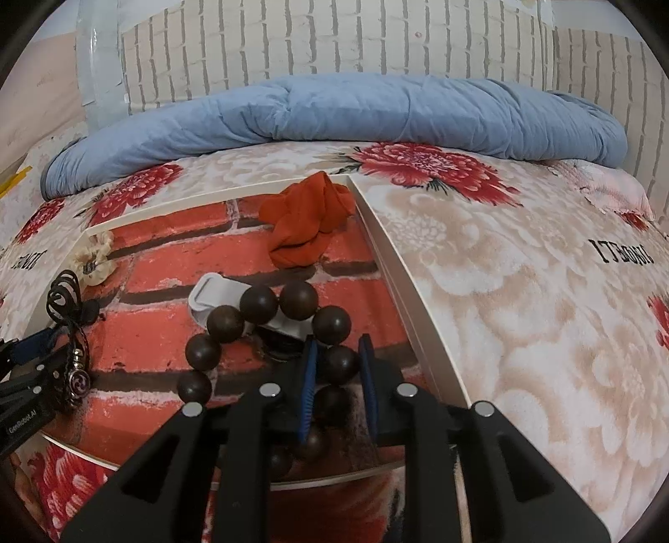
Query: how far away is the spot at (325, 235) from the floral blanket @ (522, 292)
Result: Looks like 15.8cm.
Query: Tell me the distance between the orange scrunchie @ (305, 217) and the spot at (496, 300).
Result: Looks like 14.6cm.
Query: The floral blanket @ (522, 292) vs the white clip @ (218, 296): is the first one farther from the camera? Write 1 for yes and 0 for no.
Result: 1
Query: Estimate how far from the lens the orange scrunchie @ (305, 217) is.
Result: 16.3cm.
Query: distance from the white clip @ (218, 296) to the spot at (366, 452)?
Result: approx 11.2cm
